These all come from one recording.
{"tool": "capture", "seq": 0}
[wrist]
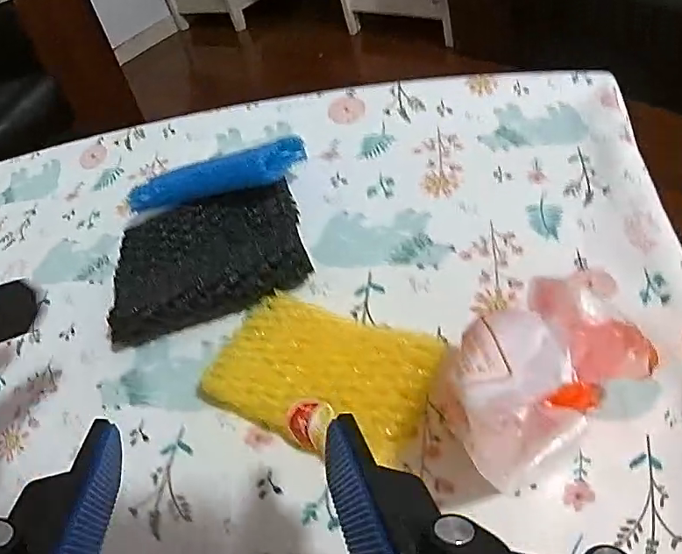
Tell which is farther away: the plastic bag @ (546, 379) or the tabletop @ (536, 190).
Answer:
tabletop
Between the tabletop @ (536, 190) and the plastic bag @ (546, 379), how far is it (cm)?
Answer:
14.1
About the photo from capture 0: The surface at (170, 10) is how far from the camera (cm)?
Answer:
202.5
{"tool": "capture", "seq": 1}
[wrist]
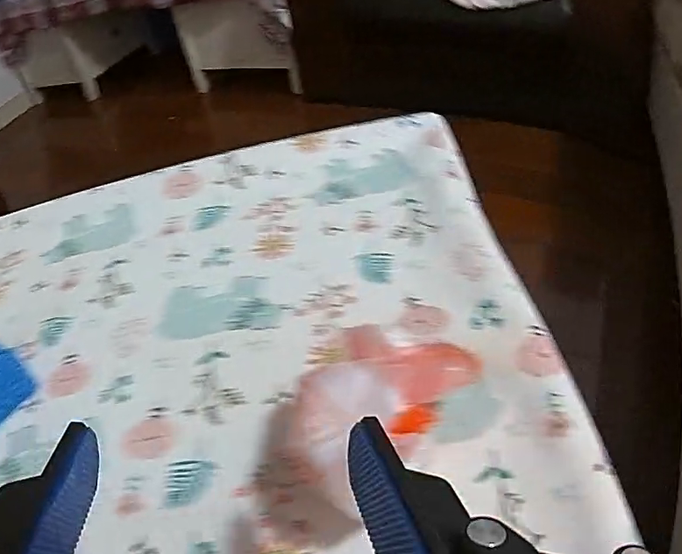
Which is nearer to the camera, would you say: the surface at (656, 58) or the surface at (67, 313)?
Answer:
surface at (67, 313)
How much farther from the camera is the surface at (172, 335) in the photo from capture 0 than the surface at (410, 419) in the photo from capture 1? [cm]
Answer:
5.7
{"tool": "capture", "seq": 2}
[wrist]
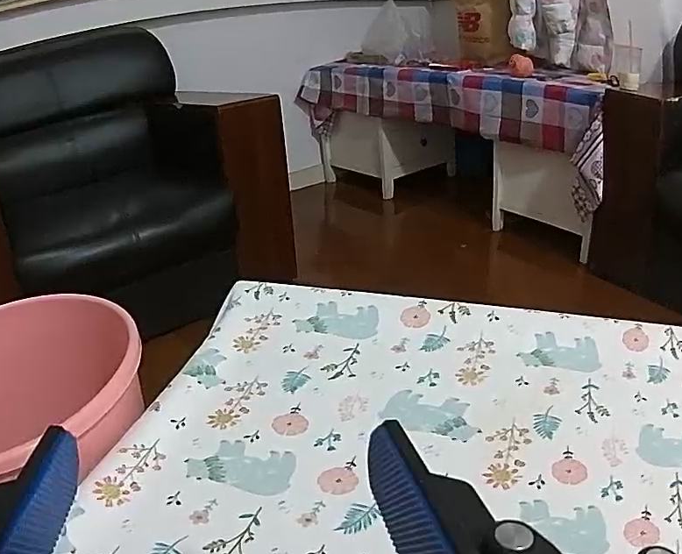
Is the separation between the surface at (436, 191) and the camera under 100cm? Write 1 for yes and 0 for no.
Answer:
0
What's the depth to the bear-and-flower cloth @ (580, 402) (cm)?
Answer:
34.0
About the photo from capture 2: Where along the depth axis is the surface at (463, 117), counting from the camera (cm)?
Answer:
170.1
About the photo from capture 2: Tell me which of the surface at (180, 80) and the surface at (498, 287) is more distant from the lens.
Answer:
surface at (180, 80)
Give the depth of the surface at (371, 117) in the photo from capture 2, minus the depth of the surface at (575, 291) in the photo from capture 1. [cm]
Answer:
120.3
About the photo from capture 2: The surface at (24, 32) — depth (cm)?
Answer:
137.8
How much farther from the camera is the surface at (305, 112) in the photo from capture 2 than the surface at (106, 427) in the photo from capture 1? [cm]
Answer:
203.4
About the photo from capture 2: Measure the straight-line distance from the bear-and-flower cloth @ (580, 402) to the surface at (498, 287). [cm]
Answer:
119.6
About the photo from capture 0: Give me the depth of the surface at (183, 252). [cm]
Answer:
24.5
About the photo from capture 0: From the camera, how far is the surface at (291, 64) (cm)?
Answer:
158.3
